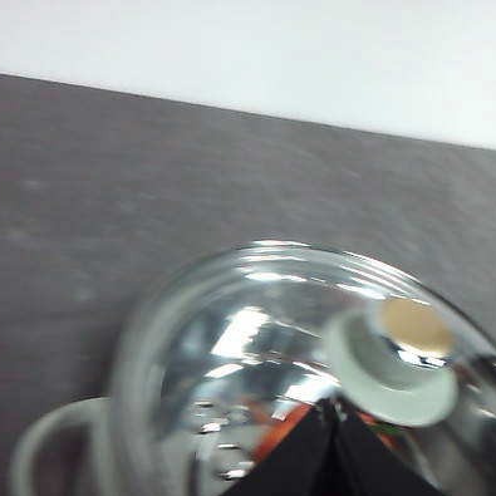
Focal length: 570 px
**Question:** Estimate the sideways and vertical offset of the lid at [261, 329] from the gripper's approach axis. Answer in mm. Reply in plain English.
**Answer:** To center the lid at [261, 329] on the tool axis, the gripper moves 42 mm to the left and 66 mm down.

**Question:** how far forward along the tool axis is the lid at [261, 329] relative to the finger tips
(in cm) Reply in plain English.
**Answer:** The fingertips would come level with the lid at [261, 329] after a forward move of 20.4 cm.

